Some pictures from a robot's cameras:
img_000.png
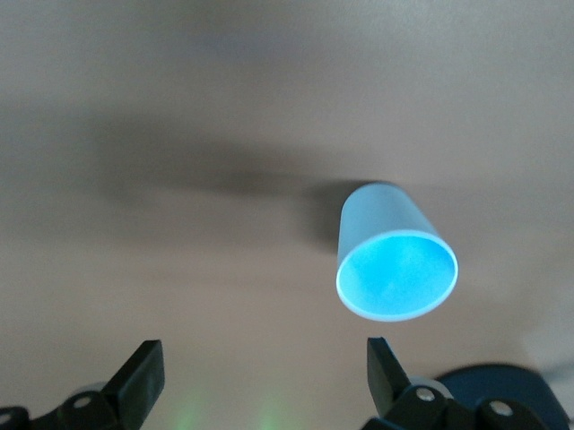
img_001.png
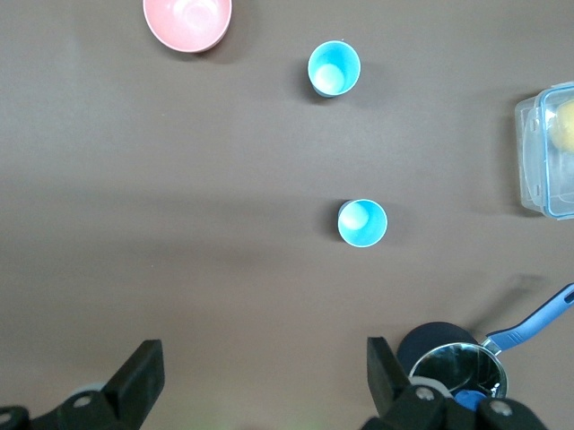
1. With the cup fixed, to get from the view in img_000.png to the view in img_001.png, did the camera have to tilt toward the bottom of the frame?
Yes.
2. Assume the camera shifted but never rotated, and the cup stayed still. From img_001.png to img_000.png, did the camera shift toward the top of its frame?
Yes.
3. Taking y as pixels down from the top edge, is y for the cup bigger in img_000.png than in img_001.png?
Yes.
